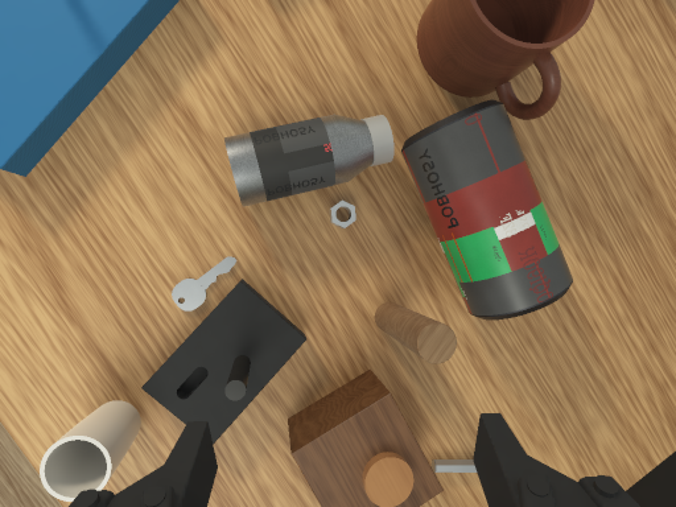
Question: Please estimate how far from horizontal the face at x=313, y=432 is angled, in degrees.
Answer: 89 deg

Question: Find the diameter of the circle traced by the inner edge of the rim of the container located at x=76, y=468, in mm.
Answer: 29 millimetres

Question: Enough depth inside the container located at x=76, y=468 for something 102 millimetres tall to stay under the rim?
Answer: No

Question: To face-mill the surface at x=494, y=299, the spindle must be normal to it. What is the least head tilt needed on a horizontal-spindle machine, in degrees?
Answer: 39 deg

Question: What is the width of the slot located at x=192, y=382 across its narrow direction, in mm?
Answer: 8 millimetres

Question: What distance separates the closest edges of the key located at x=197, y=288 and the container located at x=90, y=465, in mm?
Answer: 67 millimetres

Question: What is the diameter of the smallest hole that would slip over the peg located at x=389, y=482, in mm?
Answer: 28 millimetres

